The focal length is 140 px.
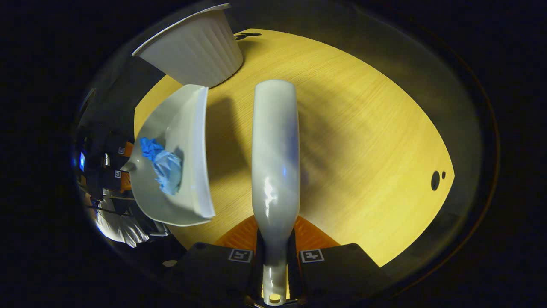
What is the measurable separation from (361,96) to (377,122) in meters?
0.057

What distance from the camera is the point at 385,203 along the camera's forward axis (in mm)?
163

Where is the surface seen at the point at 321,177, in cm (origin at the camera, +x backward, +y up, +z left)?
(-18.4, -3.2, -6.7)

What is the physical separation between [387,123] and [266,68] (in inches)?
9.63

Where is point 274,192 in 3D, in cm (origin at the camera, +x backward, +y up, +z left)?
(-8.5, -2.5, 0.0)

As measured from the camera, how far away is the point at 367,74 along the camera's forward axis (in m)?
0.176

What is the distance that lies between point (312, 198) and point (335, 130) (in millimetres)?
117

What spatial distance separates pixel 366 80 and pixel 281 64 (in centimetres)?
16.8

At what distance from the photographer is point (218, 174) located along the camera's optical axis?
0.683 feet

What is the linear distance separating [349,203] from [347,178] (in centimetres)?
4.6

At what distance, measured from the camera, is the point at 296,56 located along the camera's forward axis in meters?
0.195

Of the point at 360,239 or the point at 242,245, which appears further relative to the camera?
the point at 360,239

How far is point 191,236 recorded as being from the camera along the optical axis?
214 mm

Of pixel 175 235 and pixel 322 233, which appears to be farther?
pixel 175 235

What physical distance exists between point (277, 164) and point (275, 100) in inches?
2.15

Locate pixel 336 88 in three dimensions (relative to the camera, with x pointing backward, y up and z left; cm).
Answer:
(-18.4, 13.0, -10.3)

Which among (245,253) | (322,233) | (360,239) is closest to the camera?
(245,253)

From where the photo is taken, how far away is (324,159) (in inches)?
7.25

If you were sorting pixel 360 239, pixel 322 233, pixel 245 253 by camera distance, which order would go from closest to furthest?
pixel 245 253 < pixel 322 233 < pixel 360 239

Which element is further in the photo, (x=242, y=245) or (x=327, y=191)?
(x=327, y=191)

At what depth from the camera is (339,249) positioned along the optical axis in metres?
0.061

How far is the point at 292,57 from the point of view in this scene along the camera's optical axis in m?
0.196

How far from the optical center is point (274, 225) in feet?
0.279
